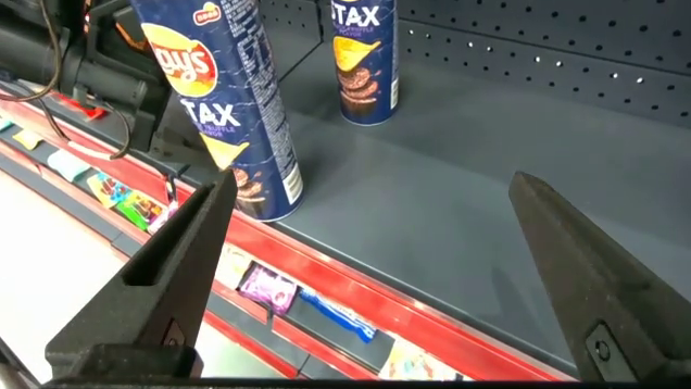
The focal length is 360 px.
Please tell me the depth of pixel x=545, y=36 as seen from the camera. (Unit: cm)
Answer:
37 centimetres.
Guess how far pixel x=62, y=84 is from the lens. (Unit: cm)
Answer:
29 centimetres.
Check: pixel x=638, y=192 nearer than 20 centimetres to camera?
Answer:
No.
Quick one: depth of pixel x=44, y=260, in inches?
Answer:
54 inches.
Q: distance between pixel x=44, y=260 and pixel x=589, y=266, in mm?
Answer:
1784 millimetres.
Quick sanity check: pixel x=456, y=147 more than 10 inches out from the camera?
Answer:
Yes.
